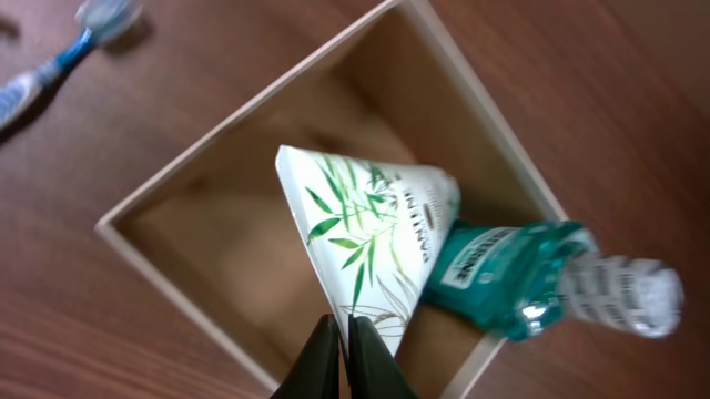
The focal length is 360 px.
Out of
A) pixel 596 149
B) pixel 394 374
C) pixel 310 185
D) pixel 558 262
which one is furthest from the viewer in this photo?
pixel 596 149

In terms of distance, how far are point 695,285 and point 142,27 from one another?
0.667m

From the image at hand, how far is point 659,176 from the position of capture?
0.444 meters

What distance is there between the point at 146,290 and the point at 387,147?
200mm

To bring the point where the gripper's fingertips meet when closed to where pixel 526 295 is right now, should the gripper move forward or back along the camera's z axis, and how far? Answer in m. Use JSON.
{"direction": "forward", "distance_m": 0.082}

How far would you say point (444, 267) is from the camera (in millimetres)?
226

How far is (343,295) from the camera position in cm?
9.9

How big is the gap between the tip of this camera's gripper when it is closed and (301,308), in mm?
180

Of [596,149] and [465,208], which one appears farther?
[596,149]

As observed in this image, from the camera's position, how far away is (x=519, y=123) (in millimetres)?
356

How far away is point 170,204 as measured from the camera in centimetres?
23.3

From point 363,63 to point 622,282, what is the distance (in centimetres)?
19.6

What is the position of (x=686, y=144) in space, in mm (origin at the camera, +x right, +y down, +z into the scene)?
(440, -71, 469)

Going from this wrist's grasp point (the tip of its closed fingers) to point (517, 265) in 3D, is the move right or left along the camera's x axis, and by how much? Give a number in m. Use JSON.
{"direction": "right", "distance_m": 0.088}

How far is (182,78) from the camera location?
23.9 centimetres

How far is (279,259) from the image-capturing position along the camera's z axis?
10.23 inches

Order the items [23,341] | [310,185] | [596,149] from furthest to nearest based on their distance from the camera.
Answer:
[596,149]
[23,341]
[310,185]

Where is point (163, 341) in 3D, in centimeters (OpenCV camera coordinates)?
(-12.1, 9.2, 23.0)

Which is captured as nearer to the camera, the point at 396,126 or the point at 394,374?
the point at 394,374

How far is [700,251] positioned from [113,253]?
0.662 metres

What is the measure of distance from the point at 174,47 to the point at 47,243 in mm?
144

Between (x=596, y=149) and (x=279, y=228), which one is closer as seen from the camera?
(x=279, y=228)

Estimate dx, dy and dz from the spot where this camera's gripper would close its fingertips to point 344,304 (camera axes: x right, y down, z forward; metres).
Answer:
(-0.002, -0.006, 0.004)

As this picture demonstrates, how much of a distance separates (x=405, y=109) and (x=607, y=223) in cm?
30.3

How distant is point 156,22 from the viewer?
0.235 meters

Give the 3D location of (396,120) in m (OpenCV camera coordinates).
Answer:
(0.035, -0.060, 0.278)

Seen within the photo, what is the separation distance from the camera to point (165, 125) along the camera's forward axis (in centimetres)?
23.5
